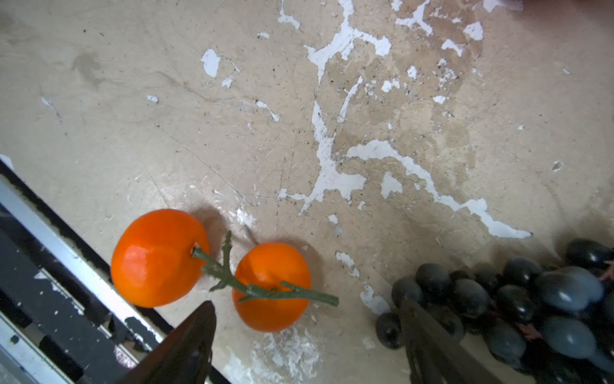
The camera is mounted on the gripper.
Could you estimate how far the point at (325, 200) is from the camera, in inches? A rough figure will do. 6 in
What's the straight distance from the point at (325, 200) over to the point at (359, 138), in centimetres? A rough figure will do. 5 cm
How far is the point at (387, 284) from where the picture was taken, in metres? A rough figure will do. 0.14 m
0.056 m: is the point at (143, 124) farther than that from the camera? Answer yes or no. yes
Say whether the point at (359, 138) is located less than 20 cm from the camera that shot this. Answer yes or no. yes
